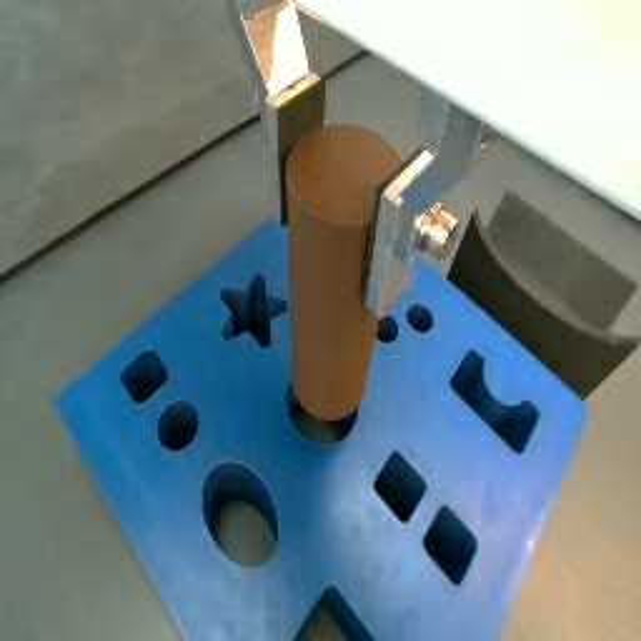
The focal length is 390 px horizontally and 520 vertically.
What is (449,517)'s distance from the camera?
21.3 centimetres

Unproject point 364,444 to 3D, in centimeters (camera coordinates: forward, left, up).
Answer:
(22.3, -2.9, -5.2)

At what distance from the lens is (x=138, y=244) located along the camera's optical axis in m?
0.343

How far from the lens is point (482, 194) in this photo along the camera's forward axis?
427 mm

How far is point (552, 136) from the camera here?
2.69 inches

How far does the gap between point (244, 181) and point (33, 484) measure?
25.7 cm

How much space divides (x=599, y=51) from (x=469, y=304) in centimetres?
22.5

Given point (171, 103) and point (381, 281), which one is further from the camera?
point (171, 103)

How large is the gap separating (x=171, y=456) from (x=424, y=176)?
170 mm

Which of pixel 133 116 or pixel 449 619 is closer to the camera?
pixel 449 619

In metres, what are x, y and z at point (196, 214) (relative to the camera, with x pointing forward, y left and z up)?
(0.365, 0.108, 0.076)

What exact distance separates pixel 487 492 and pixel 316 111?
17.5cm

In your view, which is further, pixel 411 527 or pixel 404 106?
pixel 404 106

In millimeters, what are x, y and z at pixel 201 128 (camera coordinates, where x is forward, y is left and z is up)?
(401, 114, 150)

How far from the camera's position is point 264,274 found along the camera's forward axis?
274mm

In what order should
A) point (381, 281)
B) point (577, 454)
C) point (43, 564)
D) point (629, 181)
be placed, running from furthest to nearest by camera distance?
point (577, 454)
point (43, 564)
point (381, 281)
point (629, 181)

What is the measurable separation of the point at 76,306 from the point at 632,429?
441 mm

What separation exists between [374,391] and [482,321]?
9.1 cm

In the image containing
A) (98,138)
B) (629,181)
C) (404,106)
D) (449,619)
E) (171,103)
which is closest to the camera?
(629,181)

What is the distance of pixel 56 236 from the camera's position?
1.081 ft

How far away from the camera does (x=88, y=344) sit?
0.295 m

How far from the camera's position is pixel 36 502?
0.792 ft

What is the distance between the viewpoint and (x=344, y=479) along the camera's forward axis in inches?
8.37
